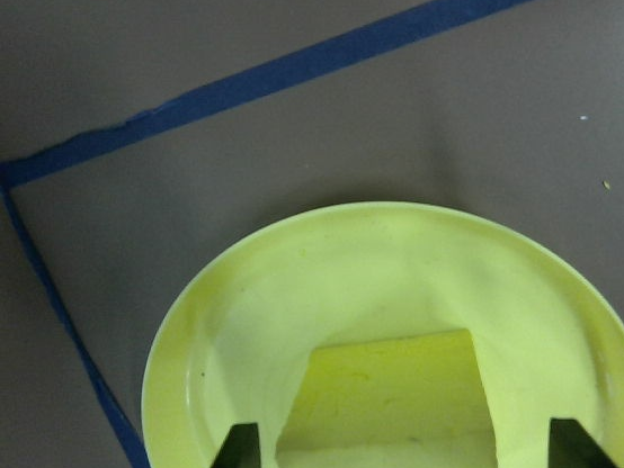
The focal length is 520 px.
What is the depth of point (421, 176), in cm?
18.5
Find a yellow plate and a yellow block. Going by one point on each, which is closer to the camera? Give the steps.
Yellow plate: pixel (214, 315), depth ≈ 20.0 cm
Yellow block: pixel (394, 395), depth ≈ 16.7 cm
Depths: 16.7 < 20.0
Closer: yellow block
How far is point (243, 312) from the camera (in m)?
0.200
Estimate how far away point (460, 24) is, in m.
0.170
